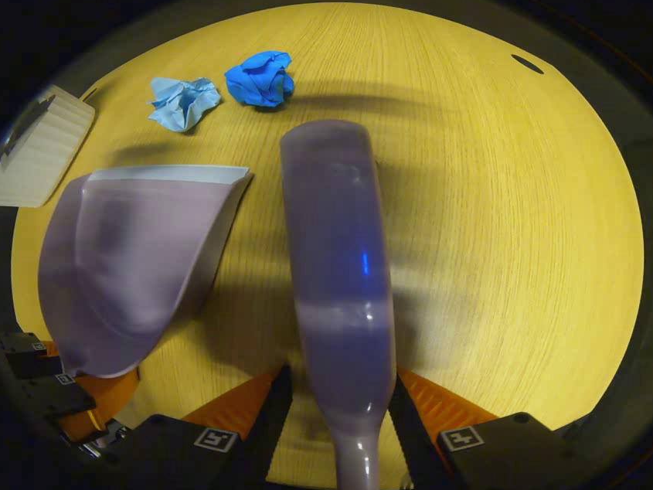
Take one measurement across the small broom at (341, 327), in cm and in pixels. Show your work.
Real size: about 4.0 cm
Opposite edges: (299, 333), (393, 321)
Size in the image = sqrt((393 - 299)^2 + (333 - 321)^2) = 95 px
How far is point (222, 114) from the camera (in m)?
0.12
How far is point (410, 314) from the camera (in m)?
0.13
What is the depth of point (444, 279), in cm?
12.9
